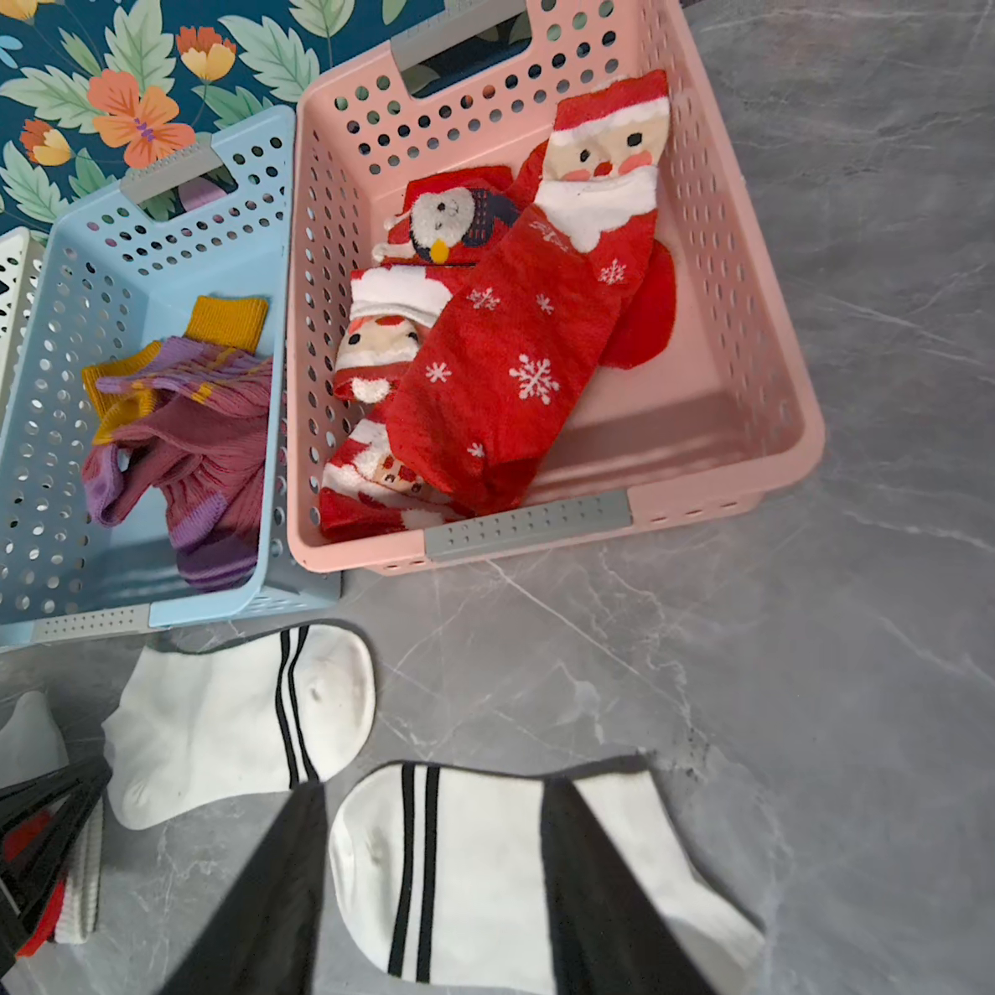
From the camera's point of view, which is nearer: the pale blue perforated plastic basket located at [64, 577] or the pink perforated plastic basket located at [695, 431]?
the pink perforated plastic basket
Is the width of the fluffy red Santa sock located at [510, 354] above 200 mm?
no
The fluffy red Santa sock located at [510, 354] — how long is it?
roughly 223 mm
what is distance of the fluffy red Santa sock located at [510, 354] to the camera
roughly 278 mm
